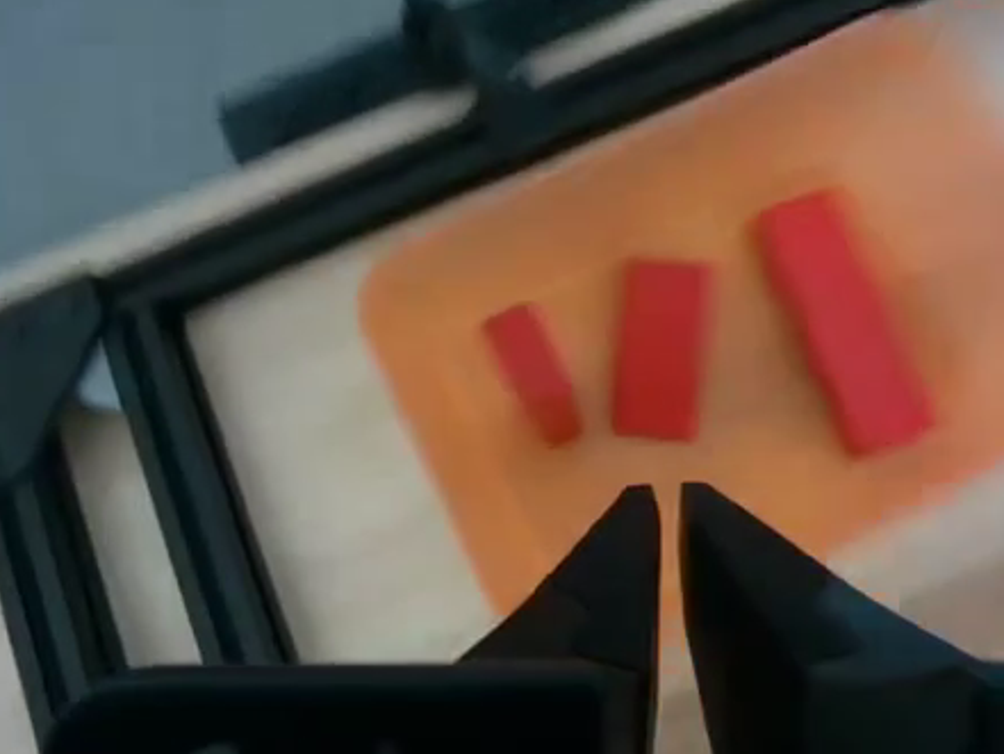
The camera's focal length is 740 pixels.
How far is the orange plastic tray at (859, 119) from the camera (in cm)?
24.0
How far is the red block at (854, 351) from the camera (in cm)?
25.2
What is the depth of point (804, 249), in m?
0.254
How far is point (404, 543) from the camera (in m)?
0.254
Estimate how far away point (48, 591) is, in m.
0.238
